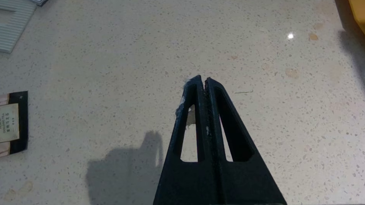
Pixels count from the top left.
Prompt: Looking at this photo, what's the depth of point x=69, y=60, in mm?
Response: Estimated at 382 mm.

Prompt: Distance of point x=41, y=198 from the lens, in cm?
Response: 31.0 cm.

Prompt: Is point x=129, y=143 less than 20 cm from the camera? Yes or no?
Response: No.

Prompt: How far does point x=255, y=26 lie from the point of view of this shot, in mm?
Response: 400 mm.

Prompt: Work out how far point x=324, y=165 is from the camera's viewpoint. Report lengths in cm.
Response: It's roughly 31.7 cm from the lens.

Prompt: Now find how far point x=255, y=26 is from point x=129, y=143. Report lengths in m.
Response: About 0.269 m, straight-line.

